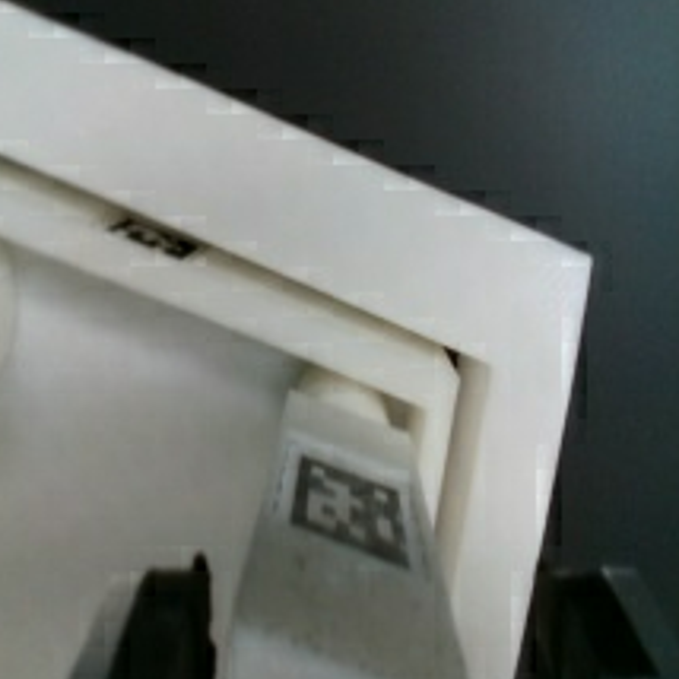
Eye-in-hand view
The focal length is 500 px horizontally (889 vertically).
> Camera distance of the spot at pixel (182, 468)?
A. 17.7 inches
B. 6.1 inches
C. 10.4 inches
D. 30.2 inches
B
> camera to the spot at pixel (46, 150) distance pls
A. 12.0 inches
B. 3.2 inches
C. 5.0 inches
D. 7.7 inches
C
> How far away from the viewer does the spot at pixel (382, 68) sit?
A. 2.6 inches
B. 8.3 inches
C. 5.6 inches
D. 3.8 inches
C
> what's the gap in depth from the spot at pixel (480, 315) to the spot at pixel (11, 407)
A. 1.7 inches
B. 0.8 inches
B
